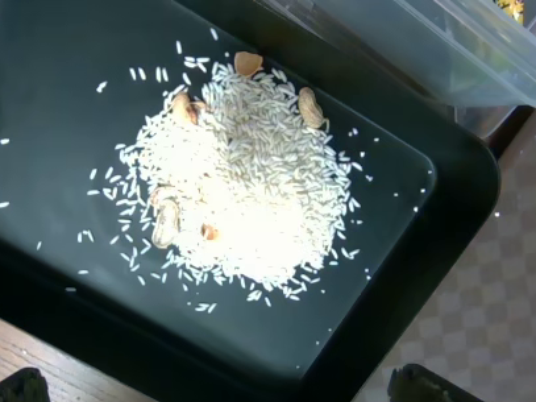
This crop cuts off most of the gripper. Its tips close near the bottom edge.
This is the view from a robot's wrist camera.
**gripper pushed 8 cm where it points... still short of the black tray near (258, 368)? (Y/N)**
Y

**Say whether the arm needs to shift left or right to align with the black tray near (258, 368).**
right

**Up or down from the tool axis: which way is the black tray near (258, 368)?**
down

